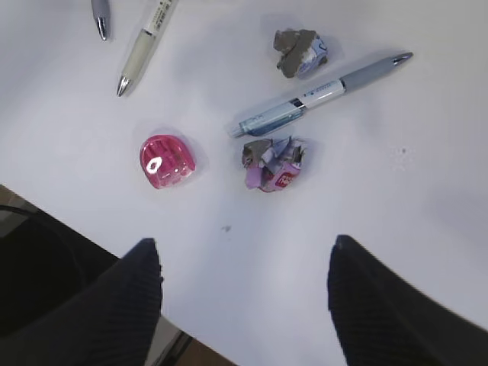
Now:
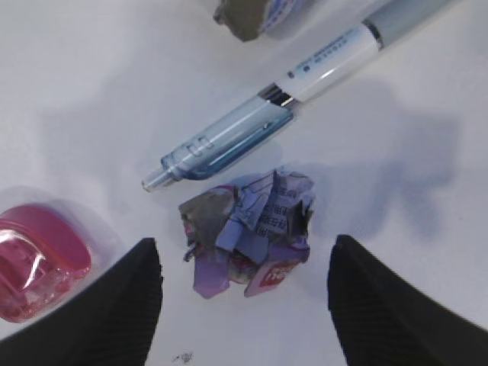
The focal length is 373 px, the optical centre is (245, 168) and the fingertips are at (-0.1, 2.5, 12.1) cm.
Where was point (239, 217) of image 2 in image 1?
[272, 150]
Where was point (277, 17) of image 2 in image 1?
[303, 70]
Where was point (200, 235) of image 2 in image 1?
[254, 154]
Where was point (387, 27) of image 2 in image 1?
[348, 83]
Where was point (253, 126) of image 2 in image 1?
[284, 114]
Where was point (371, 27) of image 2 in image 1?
[342, 81]
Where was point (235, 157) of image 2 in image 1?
[274, 128]
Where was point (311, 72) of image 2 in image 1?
[314, 95]
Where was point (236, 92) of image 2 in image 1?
[279, 100]
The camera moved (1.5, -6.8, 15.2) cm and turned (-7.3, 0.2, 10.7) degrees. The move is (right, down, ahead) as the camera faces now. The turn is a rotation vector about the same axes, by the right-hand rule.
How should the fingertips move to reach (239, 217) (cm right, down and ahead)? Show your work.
In image 1: (272, 150)
Lens distortion: small
With the camera's turn undone = (272, 150) rotated by (7.3, -0.2, -10.7) degrees = (263, 97)
Parallax in y = 97 - 217 = -120 px
Pixels from centre = 97 - 168 = -71 px
Depth = (focal length × move down - pixels from centre × move ahead) / parallax = (373 × (-6.8) - (-71) × 15.2) / (-120) = (-2536.4 - (-1079.2)) / (-120) = -1457.2 / (-120) = 12.1 cm
Right of the camera = (x - centre x) × depth / focal length = (239 - 245) × 12.1 / 373 = -0.2 cm
Down from the camera = (y - centre y) × depth / focal length = (217 - 168) × 12.1 / 373 = 1.6 cm
Offset = (right, down, depth) - fingertips = (-0.2, 1.6, 12.1) - (-0.1, 2.5, 12.1) = (-0.1, -0.9, 0.0) cm
Would closing now pinch that exact spot? yes
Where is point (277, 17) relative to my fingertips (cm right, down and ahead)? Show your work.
In image 1: (303, 70)
Lens distortion: small
With the camera's turn undone = (303, 70) rotated by (7.3, -0.2, -10.7) degrees = (280, 8)
Parallax in y = 8 - 17 = -9 px, too small to triangulate
Depth by eye ≈ 11.5 cm
Right of the camera = (x - centre x) × depth / focal length = (277 - 245) × 11.5 / 373 = 1.0 cm
Down from the camera = (y - centre y) × depth / focal length = (17 - 168) × 11.5 / 373 = -4.7 cm
Offset = (right, down, depth) - fingertips = (1.0, -4.7, 11.5) - (-0.1, 2.5, 12.1) = (1.1, -7.2, -0.6) cm
Would closing now pinch that exact spot? no
